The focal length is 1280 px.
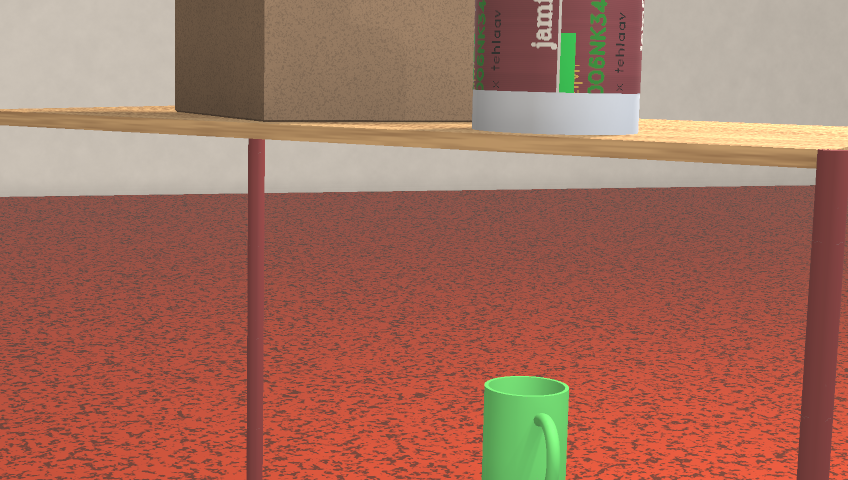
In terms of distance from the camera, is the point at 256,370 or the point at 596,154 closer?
the point at 596,154

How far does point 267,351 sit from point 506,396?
60.4 cm

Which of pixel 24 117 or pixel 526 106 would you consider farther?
pixel 24 117

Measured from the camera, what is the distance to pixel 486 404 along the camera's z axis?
98.1 cm

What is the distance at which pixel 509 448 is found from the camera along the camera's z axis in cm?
96.5

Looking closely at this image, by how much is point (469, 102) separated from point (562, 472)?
0.498 meters

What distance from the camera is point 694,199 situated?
3537 mm

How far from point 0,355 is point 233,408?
0.362 metres

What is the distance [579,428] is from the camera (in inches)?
47.78

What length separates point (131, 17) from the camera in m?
3.242

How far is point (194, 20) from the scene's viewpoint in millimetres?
570

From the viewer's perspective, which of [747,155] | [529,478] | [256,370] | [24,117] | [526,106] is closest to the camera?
[747,155]

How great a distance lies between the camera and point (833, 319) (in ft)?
1.316

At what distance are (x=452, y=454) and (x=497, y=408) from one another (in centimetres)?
16.8

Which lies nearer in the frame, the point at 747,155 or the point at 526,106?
the point at 747,155

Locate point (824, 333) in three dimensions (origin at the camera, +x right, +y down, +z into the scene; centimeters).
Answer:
(12.6, 2.9, 40.1)

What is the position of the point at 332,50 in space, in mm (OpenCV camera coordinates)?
(-37, -77, 518)

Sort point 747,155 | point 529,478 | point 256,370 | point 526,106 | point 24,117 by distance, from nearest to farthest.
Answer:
point 747,155 → point 526,106 → point 24,117 → point 256,370 → point 529,478

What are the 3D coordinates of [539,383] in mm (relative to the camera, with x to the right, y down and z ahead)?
(92, 114, 1016)

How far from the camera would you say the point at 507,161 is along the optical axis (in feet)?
12.119

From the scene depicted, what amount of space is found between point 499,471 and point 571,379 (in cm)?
45.0

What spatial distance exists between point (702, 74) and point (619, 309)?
222.8cm

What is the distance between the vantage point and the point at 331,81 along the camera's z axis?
519mm
